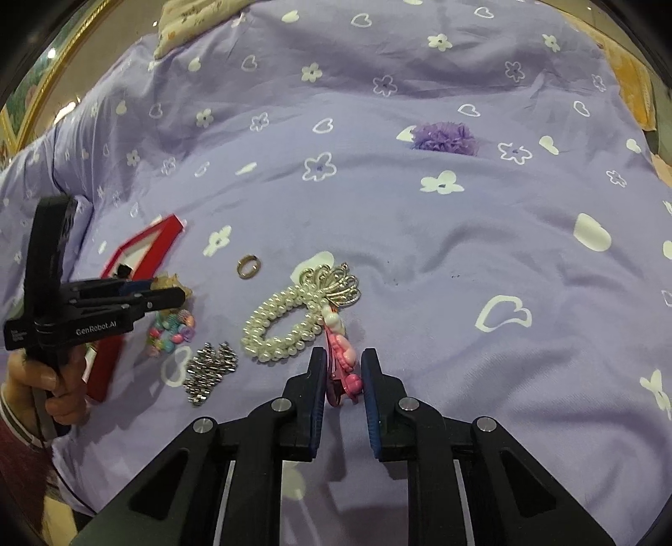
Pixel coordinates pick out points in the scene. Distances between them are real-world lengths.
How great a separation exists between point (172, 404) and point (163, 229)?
26.1 centimetres

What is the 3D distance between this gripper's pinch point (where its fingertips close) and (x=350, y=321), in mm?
37

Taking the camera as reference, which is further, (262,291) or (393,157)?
(393,157)

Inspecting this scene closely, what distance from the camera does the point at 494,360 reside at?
10.1 centimetres

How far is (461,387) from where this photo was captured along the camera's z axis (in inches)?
3.94

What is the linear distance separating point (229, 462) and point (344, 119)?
0.438 meters

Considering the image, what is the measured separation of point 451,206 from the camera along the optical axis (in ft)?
0.640

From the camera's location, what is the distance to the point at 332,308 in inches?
6.53

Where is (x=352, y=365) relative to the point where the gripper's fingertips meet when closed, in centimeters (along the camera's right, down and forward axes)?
(0.5, 0.4, 0.2)

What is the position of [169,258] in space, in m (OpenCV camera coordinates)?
(-0.234, -0.041, 0.295)

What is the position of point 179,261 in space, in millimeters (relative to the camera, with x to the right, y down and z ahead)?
(-203, -33, 278)

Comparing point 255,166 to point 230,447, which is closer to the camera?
point 230,447

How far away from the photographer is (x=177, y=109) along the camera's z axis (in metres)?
0.384

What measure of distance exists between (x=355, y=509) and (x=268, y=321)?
134 mm

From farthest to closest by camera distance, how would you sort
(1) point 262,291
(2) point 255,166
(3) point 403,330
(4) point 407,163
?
(2) point 255,166
(4) point 407,163
(1) point 262,291
(3) point 403,330

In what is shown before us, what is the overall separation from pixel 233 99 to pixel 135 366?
1.678 feet

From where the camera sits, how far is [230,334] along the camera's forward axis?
0.184 m

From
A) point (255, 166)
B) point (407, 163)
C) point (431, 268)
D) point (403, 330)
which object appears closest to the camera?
point (403, 330)

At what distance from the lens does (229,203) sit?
0.309 meters

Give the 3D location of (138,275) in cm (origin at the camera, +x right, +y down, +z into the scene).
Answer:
(-25.9, -1.7, 25.5)

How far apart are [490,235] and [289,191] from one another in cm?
21.5

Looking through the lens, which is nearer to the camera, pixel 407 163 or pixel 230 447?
pixel 230 447

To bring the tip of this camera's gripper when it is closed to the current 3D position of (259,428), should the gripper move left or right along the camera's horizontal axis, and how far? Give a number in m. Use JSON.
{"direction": "left", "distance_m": 0.025}

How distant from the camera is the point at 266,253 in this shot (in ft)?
0.748

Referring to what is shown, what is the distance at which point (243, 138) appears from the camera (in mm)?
409

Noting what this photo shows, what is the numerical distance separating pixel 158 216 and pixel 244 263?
361 millimetres

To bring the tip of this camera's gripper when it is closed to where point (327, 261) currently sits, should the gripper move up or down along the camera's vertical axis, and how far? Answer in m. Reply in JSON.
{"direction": "up", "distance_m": 0.057}
